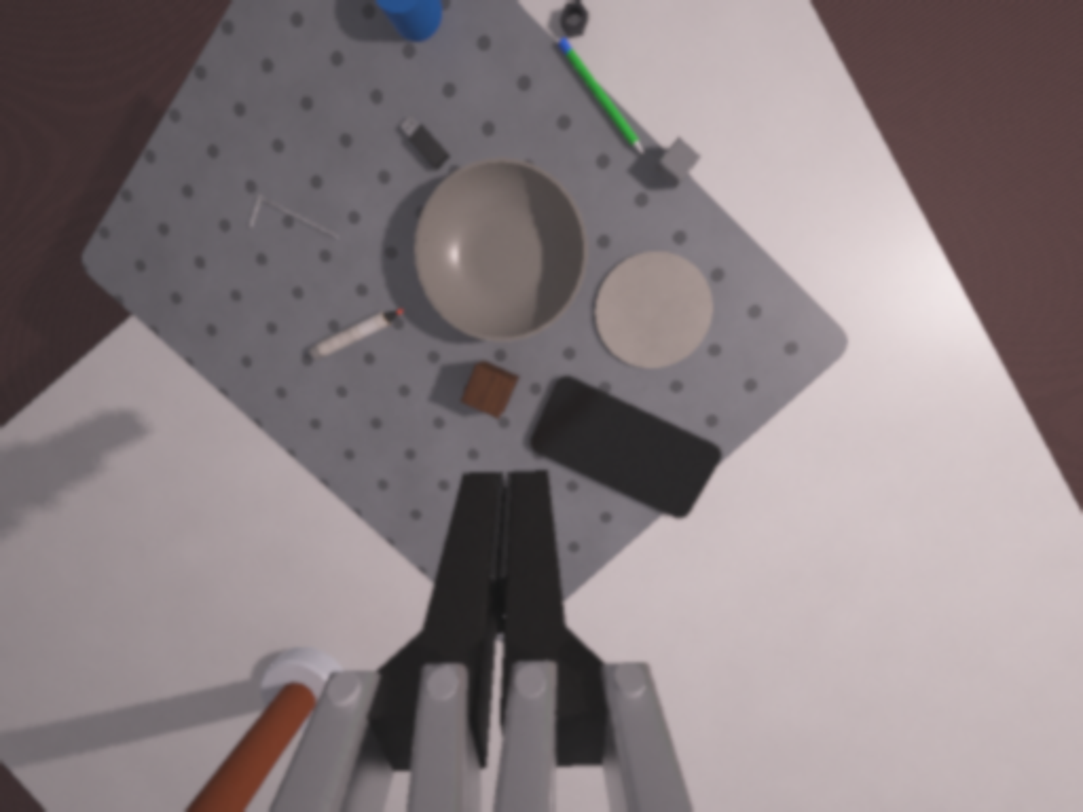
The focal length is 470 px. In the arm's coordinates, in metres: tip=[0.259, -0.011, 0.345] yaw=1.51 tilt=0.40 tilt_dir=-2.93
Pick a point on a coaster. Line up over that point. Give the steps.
Coaster: at (654, 309)
Where the gripper would land: (569, 365)
Gap right in the picture ≈ 0.072 m
Gap up in the picture ≈ 0.045 m
Picture right, in the arm's axes = (cos(yaw), sin(yaw)) = (cos(1.51), sin(1.51)) = (0.061, 0.998)
Picture up, in the arm's axes = (-sin(yaw), cos(yaw)) = (-0.998, 0.061)
Move = gap right × picture right + gap up × picture up = 0.072 × (0.061, 0.998) + 0.045 × (-0.998, 0.061) = (-0.041, 0.075) m
Goal = tip + move = (0.259, -0.011) + (-0.041, 0.075) = (0.218, 0.064) m
Distance to move = √((-0.041)² + 0.075²) = 0.085 m
Already lined up (within 0.02 m)? 0.085 ≥ 0.02, so no
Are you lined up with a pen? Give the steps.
Pen: at (599, 94)
Where the gripper would land: (569, 365)
Gap right in the picture ≈ 0.028 m
Gap up in the picture ≈ 0.212 m
Picture right, in the arm's axes = (cos(yaw), sin(yaw)) = (cos(1.51), sin(1.51)) = (0.061, 0.998)
Picture up, in the arm's axes = (-sin(yaw), cos(yaw)) = (-0.998, 0.061)
Move = gap right × picture right + gap up × picture up = 0.028 × (0.061, 0.998) + 0.212 × (-0.998, 0.061) = (-0.210, 0.041) m
Goal = tip + move = (0.259, -0.011) + (-0.210, 0.041) = (0.049, 0.030) m
Distance to move = √((-0.210)² + 0.041²) = 0.214 m
Lined up (within 0.02 m)? 0.214 ≥ 0.02, so no
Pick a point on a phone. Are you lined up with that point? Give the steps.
Phone: at (625, 447)
Where the gripper would land: (569, 365)
Gap right in the picture ≈ 0.049 m
Gap up in the picture ≈ -0.073 m
Picture right, in the arm's axes = (cos(yaw), sin(yaw)) = (cos(1.51), sin(1.51)) = (0.061, 0.998)
Picture up, in the arm's axes = (-sin(yaw), cos(yaw)) = (-0.998, 0.061)
Move = gap right × picture right + gap up × picture up = 0.049 × (0.061, 0.998) + (-0.073) × (-0.998, 0.061) = (0.076, 0.044) m
Goal = tip + move = (0.259, -0.011) + (0.076, 0.044) = (0.335, 0.033) m
Distance to move = √(0.076² + 0.044²) = 0.088 m
Lined up (within 0.02 m)? 0.088 ≥ 0.02, so no
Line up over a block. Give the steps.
Block: at (677, 161)
Where the gripper would land: (569, 365)
Gap right in the picture ≈ 0.086 m
Gap up in the picture ≈ 0.155 m
Picture right, in the arm's axes = (cos(yaw), sin(yaw)) = (cos(1.51), sin(1.51)) = (0.061, 0.998)
Picture up, in the arm's axes = (-sin(yaw), cos(yaw)) = (-0.998, 0.061)
Move = gap right × picture right + gap up × picture up = 0.086 × (0.061, 0.998) + 0.155 × (-0.998, 0.061) = (-0.149, 0.095) m
Goal = tip + move = (0.259, -0.011) + (-0.149, 0.095) = (0.110, 0.084) m
Distance to move = √((-0.149)² + 0.095²) = 0.177 m
Already lined up (within 0.02 m)? 0.177 ≥ 0.02, so no
